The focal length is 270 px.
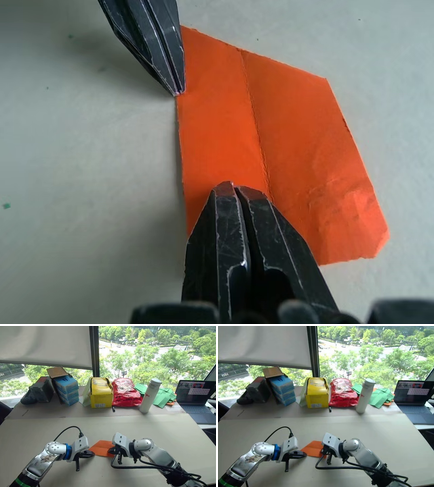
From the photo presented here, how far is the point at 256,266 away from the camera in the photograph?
0.061m

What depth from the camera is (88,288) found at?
0.103 m

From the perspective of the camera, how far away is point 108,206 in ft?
0.385

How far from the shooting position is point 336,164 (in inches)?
4.50

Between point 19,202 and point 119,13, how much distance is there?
9.7 cm

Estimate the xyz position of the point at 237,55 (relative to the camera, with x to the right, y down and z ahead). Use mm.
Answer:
(11, -59, 149)

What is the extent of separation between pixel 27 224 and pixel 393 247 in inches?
6.01

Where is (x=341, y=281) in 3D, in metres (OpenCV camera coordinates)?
(0.047, 0.046, 0.100)

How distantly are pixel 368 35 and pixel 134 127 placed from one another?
144 mm

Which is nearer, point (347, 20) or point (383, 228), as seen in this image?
point (383, 228)

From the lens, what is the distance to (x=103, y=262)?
10.7 cm

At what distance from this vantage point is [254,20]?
0.537 ft

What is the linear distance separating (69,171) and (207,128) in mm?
68

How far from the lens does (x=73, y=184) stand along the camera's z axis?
0.122 m

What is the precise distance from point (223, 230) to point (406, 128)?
11.6 cm

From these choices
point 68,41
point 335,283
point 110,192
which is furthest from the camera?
point 68,41

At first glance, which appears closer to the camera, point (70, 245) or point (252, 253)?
point (252, 253)

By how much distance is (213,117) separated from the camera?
12.9cm

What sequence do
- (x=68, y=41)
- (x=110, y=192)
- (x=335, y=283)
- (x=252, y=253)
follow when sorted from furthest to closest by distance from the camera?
1. (x=68, y=41)
2. (x=110, y=192)
3. (x=335, y=283)
4. (x=252, y=253)

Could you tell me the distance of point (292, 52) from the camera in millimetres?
152

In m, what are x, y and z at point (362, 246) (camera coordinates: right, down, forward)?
(0.056, 0.034, 0.102)

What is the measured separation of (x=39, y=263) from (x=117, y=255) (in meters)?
0.032

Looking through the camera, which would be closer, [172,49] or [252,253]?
[252,253]
